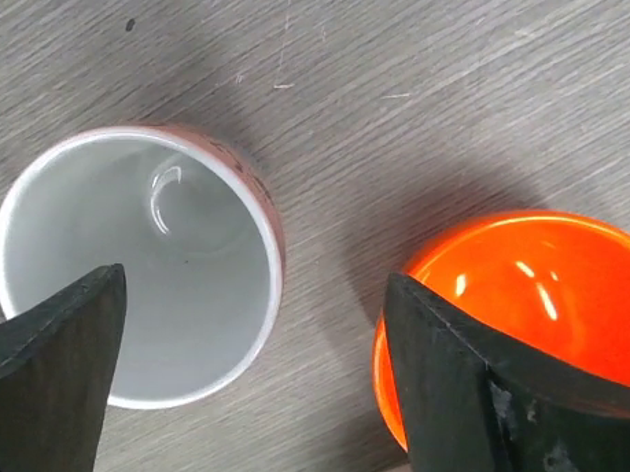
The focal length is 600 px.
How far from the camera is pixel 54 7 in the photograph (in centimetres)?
23.6

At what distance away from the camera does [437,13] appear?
242mm

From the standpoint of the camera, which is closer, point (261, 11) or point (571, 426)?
point (571, 426)

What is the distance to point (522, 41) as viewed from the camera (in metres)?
0.246

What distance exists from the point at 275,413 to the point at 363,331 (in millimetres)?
60

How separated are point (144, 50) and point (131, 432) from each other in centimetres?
18.4

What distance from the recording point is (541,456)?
0.070 meters

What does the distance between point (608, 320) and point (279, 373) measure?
0.464 ft

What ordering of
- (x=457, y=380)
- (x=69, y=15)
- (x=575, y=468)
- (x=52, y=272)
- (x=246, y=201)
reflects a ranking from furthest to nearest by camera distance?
(x=69, y=15), (x=52, y=272), (x=246, y=201), (x=457, y=380), (x=575, y=468)

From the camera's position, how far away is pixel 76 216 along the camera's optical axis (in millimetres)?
193

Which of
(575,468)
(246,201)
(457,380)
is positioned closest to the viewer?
(575,468)

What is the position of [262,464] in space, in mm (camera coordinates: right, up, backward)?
(-27, -114, -298)

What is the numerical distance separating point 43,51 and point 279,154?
110 millimetres

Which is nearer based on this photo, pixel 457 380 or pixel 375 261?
pixel 457 380

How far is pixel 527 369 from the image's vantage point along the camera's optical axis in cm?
8.9

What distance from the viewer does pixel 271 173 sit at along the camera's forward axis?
0.846 ft

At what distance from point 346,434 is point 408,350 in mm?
181

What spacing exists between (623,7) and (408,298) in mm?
186

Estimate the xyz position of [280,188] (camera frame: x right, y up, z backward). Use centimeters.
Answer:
(-1.6, 2.1, -26.0)

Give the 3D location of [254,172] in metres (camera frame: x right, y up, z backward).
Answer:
(-0.027, 0.028, -0.257)

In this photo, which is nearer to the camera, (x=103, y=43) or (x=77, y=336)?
(x=77, y=336)

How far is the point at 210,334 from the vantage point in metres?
0.193

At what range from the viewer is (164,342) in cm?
19.3
